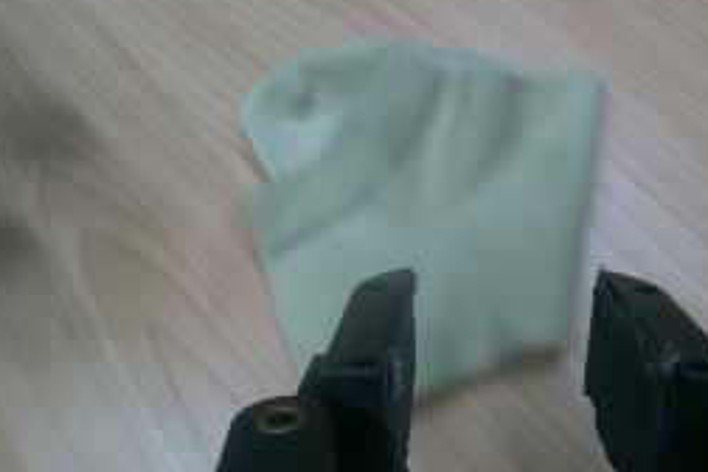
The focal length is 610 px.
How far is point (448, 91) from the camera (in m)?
0.161
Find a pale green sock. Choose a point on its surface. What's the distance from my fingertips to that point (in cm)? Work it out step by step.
Where the fingertips would meet: pixel (490, 341), depth ~ 11.2 cm
Pale green sock: pixel (425, 147), depth ~ 15.7 cm
Forward = object depth - fingertip depth = 15.7 - 11.2 = 4.5 cm
Right of the fingertips ~ -1.3 cm
Down from the fingertips ~ -4.7 cm
Distance = sqrt(forward**2 + right**2 + down**2) = sqrt(4.5**2 + (-1.3)**2 + (-4.7)**2) = 6.6 cm
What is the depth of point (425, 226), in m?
0.158
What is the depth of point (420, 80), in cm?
16.4
